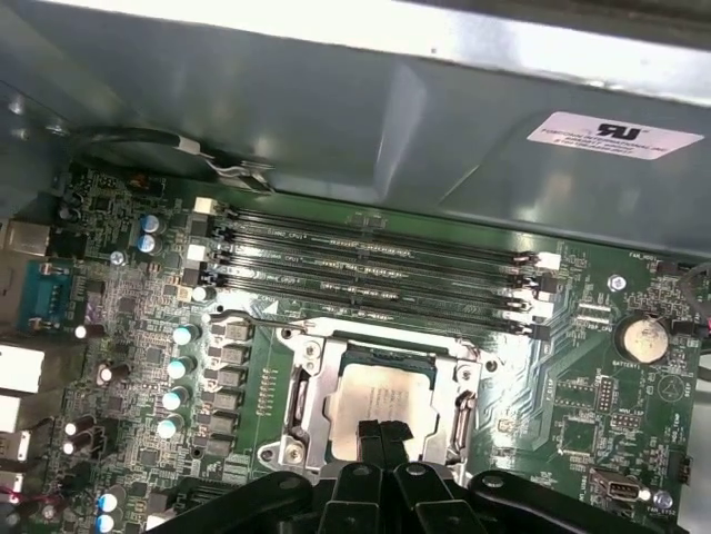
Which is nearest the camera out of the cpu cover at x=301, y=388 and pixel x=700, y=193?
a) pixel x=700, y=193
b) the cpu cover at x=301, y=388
a
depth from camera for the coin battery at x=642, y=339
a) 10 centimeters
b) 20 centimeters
b
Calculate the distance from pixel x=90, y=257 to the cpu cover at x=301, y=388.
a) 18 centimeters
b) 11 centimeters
b
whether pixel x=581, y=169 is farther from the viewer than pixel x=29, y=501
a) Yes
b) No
b
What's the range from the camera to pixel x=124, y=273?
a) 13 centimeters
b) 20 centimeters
b
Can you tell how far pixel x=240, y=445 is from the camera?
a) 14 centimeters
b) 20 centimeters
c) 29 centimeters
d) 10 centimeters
b
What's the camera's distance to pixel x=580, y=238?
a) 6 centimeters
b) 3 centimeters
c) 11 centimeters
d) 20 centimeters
d
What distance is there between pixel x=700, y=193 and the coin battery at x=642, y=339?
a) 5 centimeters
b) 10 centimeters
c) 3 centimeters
b
